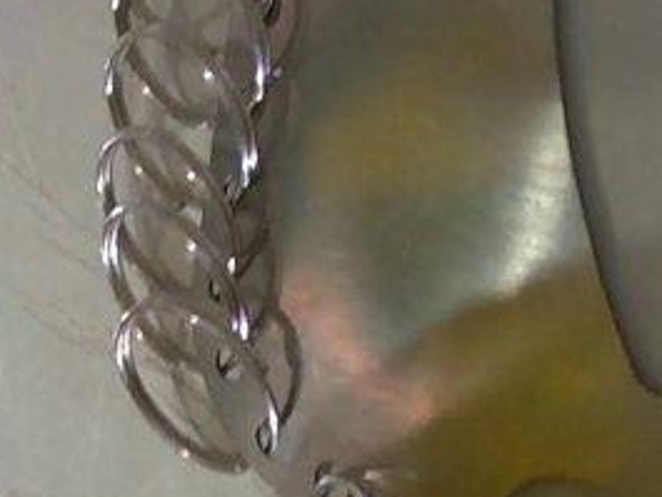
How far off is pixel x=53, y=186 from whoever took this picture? around 13.1 centimetres
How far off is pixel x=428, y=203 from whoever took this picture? around 9.8 centimetres
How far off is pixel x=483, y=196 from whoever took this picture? around 9.5 centimetres
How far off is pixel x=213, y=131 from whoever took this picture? around 11.4 centimetres
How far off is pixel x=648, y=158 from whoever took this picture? around 8.6 centimetres
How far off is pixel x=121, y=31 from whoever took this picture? around 12.0 centimetres
